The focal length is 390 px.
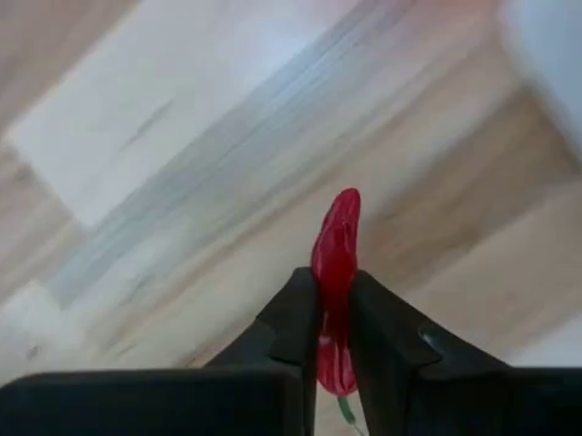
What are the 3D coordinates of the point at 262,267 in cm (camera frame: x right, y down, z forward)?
(-1.0, 1.7, 13.9)

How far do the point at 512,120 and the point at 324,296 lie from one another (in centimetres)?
8.4

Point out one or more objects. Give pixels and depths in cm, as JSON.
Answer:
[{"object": "red chili", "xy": [334, 291], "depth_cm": 10.2}]

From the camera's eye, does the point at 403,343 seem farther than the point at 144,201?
No

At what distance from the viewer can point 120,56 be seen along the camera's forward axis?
12.8 centimetres

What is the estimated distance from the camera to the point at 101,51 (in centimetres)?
12.8

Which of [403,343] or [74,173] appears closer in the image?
[403,343]

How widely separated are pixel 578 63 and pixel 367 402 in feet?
0.390

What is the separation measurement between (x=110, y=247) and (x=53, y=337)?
4.5 cm

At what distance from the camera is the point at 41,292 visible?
0.480ft

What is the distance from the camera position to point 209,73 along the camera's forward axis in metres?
0.128

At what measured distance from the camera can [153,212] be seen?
13.8 centimetres

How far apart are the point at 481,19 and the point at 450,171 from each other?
0.047 m

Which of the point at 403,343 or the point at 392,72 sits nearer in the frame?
the point at 403,343

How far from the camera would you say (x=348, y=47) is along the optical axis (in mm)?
124

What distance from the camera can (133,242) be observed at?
0.140 meters

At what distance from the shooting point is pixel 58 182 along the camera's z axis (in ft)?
0.451

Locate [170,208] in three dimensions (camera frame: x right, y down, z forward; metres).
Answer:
(-0.042, -0.003, 0.137)
